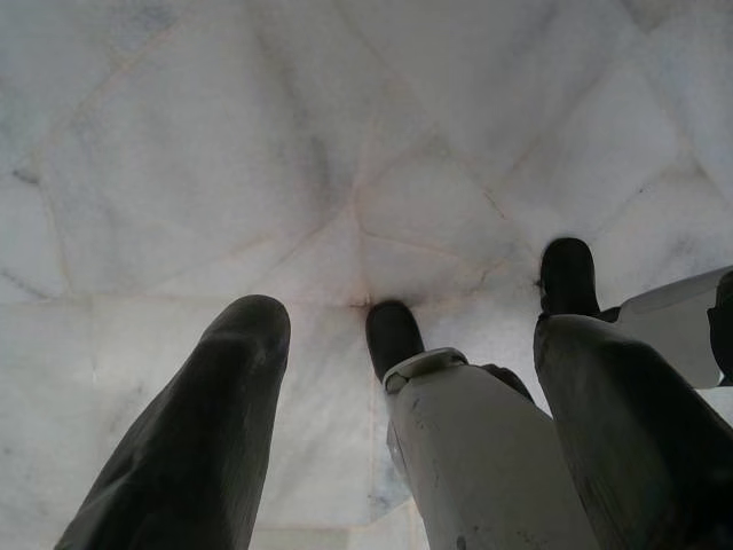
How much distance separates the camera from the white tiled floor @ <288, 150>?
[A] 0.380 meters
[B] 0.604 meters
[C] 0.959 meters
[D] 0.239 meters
B

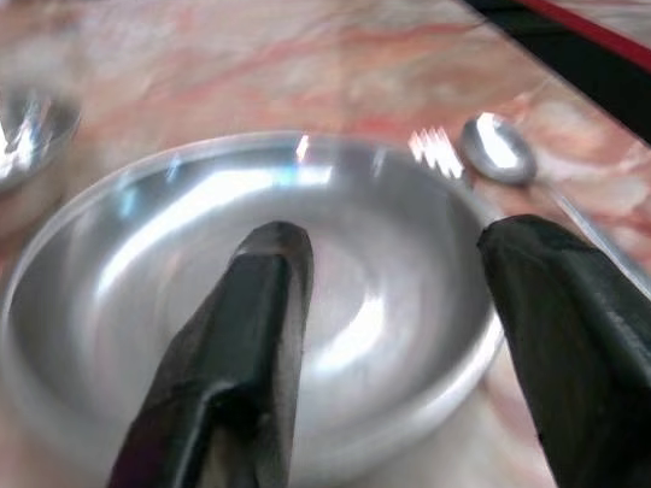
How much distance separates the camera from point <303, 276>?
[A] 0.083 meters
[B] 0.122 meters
A

